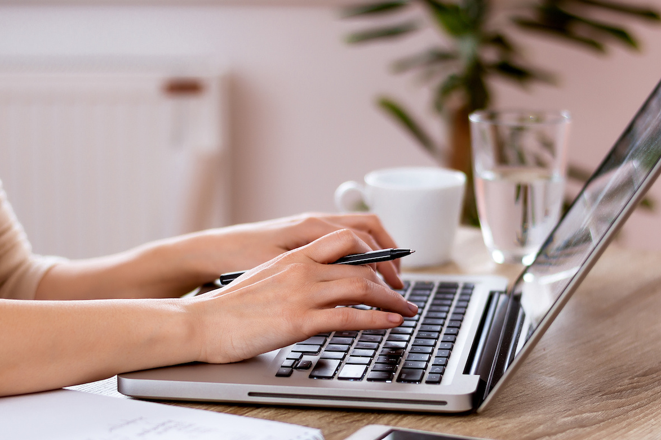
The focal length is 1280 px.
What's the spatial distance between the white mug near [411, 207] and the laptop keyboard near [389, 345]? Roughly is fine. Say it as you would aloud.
Two hundred eighty-five millimetres
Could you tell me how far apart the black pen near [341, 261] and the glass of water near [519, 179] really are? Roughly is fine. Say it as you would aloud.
Three hundred eleven millimetres
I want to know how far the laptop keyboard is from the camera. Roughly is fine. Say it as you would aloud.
Eight hundred twenty-nine millimetres
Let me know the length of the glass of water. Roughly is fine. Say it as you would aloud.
One hundred thirty millimetres
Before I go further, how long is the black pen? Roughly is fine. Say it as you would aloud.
One hundred twenty-six millimetres
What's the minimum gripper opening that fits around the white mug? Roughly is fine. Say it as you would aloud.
Eighty-six millimetres
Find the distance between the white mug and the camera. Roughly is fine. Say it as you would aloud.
One thousand ninety-three millimetres
